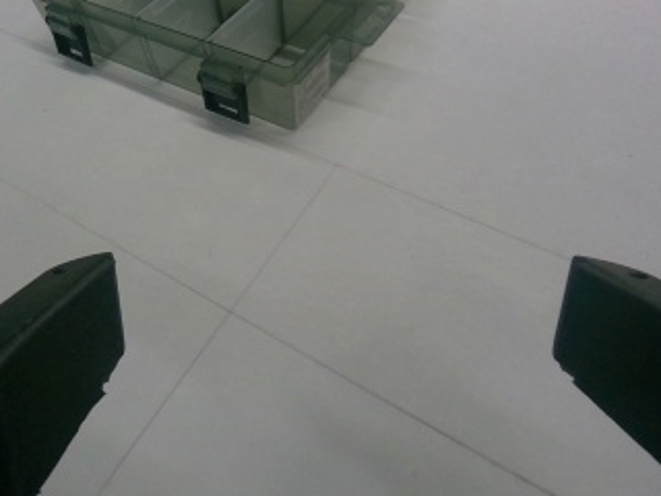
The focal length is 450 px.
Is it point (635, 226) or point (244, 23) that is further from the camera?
point (244, 23)

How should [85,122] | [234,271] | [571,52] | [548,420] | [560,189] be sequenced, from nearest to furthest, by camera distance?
1. [548,420]
2. [234,271]
3. [560,189]
4. [85,122]
5. [571,52]

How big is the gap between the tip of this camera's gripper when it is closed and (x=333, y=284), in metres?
0.082

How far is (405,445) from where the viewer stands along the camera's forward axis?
0.162m

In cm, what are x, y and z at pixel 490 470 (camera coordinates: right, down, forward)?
(5.5, 7.6, 15.9)

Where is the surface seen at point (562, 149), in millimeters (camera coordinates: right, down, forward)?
(117, -50, 235)

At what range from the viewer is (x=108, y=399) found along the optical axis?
0.547ft

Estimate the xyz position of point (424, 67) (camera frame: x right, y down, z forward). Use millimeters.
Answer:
(55, -107, 269)

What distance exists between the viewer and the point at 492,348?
0.594 feet

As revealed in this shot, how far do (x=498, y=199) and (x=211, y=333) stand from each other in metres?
0.145

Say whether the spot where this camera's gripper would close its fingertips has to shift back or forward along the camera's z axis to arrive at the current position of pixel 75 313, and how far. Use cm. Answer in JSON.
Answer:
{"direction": "back", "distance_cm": 4.3}

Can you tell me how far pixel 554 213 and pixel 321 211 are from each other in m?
0.107

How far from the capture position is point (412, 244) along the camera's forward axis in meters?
0.205

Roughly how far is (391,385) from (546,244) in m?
0.096

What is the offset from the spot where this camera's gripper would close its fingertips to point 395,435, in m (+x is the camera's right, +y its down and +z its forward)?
(0.023, 0.061, 0.051)

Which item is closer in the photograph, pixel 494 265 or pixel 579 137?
pixel 494 265

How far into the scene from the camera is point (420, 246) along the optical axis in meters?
0.205

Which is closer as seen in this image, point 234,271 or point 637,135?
point 234,271

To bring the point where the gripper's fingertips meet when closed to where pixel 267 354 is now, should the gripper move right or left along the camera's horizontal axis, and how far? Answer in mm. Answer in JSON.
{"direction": "left", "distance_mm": 25}

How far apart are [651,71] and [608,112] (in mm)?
46

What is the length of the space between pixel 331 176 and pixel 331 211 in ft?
0.070

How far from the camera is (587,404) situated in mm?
171

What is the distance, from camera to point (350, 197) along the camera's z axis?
219 mm

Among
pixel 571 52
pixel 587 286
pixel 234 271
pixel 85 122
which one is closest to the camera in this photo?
pixel 587 286

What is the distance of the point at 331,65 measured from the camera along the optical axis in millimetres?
244

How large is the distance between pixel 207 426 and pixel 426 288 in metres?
0.104

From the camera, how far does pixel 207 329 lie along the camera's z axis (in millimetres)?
182
